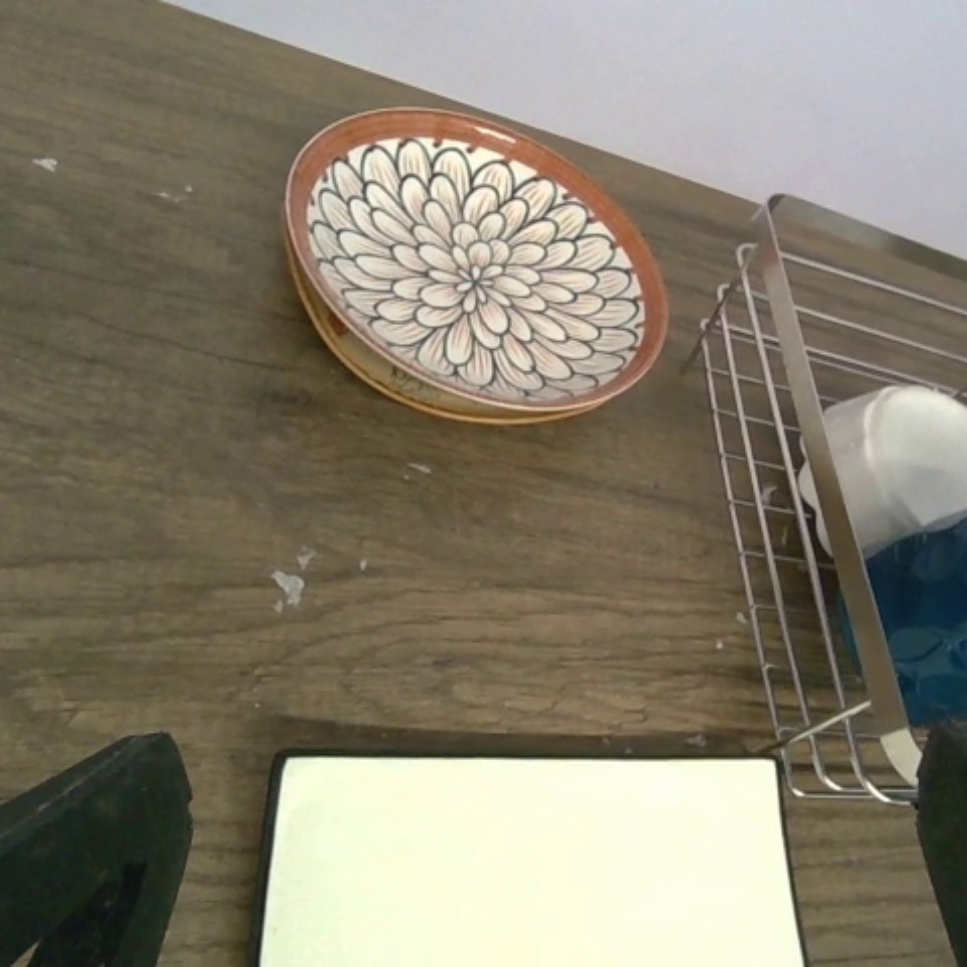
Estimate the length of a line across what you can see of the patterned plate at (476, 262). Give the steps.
Real span ≈ 20.4 cm
Opposite edges: (295, 161), (656, 357)
Span in the image = sqrt((656 - 295)^2 + (357 - 161)^2) = 411 px
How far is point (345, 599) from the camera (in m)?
0.332
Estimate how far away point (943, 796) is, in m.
0.089
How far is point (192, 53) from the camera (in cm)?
46.3
